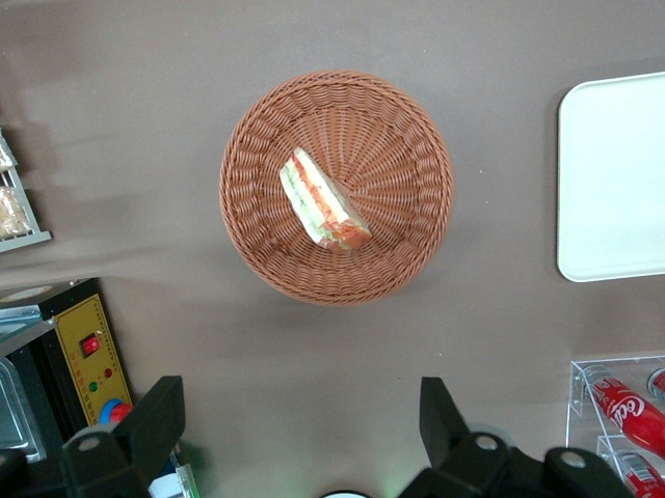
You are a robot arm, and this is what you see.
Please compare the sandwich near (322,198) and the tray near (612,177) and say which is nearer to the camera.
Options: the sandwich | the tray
the sandwich
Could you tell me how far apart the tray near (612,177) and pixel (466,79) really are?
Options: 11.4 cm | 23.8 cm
23.8 cm
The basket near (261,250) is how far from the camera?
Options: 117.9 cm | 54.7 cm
54.7 cm
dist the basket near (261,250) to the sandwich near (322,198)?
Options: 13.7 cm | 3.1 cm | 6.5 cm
13.7 cm
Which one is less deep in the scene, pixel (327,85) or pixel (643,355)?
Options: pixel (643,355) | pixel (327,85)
pixel (327,85)
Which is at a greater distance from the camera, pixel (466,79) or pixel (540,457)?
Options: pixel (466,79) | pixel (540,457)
pixel (540,457)
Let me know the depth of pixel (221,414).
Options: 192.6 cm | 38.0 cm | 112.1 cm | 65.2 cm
65.2 cm
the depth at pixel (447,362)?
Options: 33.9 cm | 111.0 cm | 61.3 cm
61.3 cm
